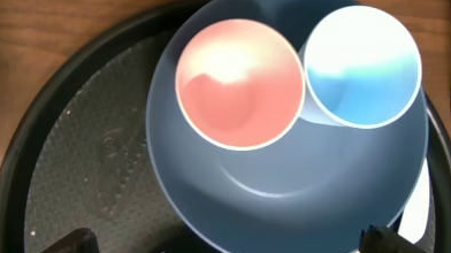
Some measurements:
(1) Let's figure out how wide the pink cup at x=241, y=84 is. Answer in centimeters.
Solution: I'd say 7.5 cm.
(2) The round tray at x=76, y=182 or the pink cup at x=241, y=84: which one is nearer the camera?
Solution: Looks like the pink cup.
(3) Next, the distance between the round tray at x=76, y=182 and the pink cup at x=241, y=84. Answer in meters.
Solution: Approximately 0.150 m.
